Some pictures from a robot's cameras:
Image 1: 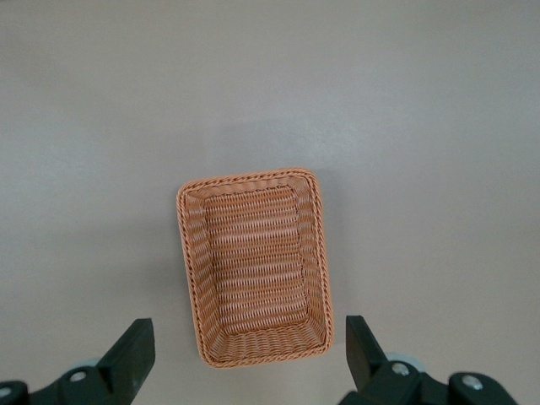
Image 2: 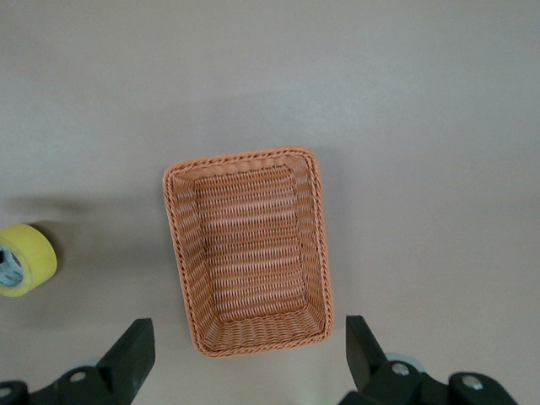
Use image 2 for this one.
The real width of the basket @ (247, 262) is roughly 9.6 in.
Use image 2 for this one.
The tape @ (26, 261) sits 20.2 in from the camera.
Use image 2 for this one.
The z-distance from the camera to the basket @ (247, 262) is 23.3 in.
